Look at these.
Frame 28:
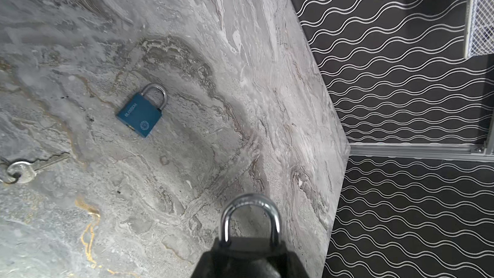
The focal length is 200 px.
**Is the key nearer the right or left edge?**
left

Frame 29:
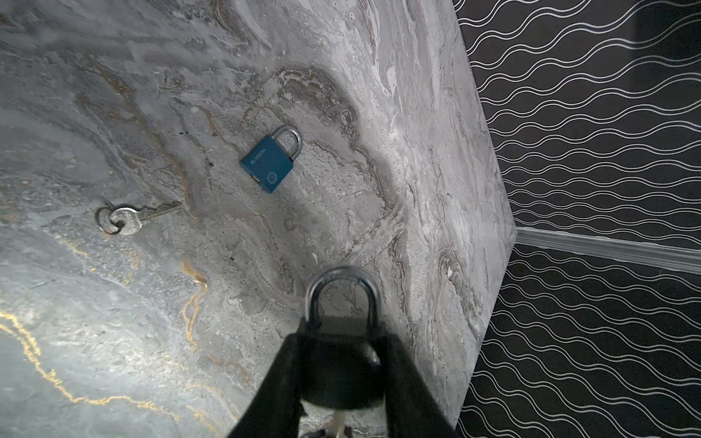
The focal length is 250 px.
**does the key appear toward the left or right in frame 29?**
left

